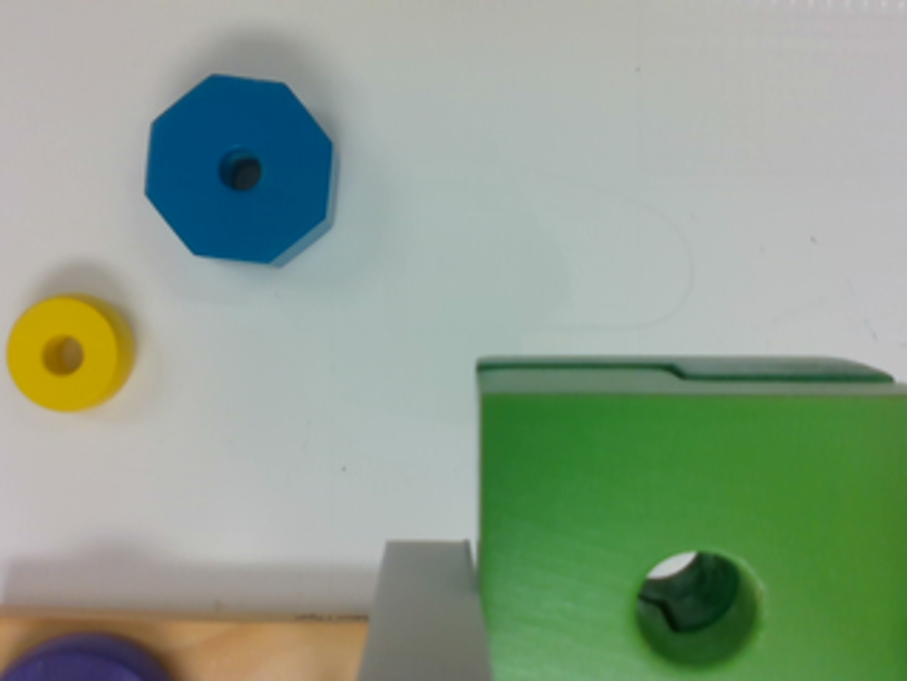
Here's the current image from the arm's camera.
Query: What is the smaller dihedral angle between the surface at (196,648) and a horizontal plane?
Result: 1 degree.
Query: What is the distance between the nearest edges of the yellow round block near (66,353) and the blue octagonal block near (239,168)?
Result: 4.3 centimeters.
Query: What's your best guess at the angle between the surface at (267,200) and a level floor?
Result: 1 degree.
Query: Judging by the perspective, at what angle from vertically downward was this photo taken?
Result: 2 degrees.
